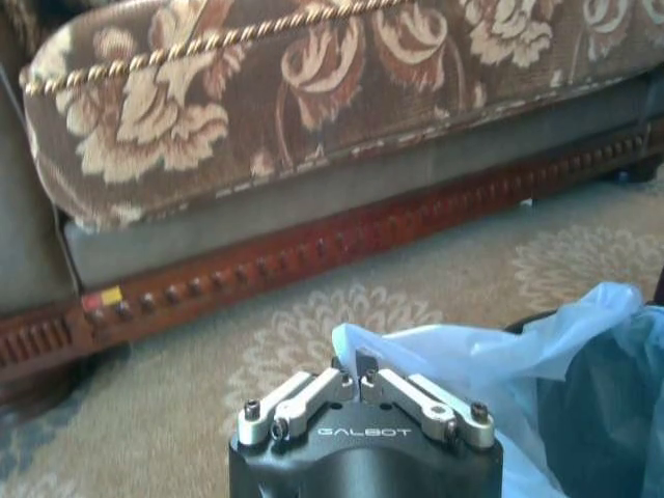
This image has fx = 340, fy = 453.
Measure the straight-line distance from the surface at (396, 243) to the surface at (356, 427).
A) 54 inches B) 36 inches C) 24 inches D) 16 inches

C) 24 inches

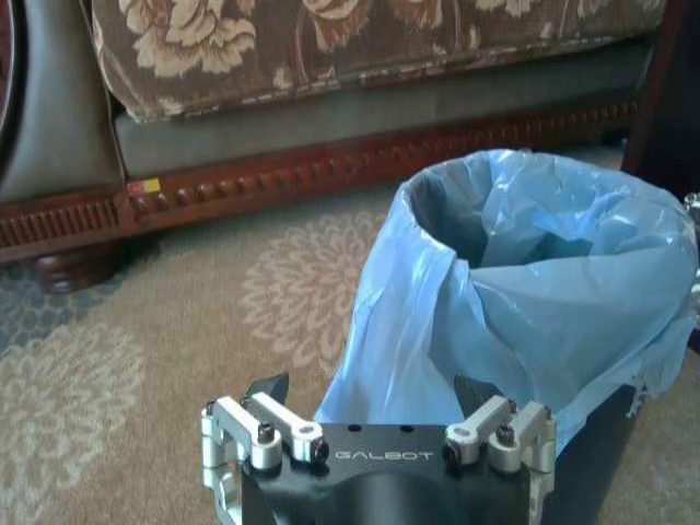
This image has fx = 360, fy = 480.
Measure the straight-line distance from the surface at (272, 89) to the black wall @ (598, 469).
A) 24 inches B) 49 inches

A) 24 inches

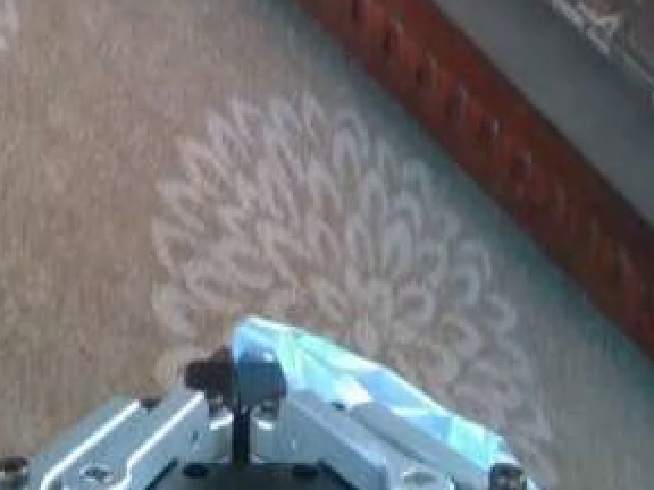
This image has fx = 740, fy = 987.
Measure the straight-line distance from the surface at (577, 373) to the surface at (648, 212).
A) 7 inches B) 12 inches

A) 7 inches

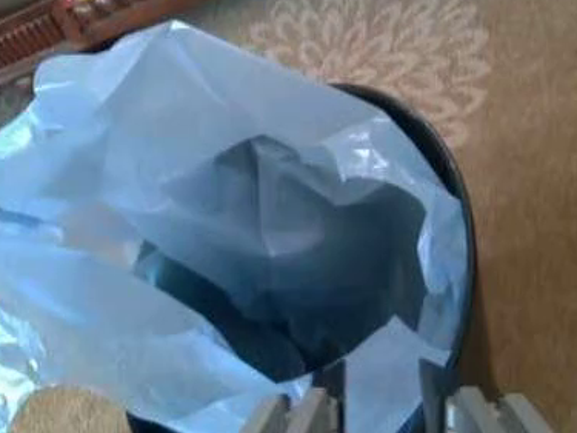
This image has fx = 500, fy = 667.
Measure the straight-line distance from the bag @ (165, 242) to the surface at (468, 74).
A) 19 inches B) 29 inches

A) 19 inches

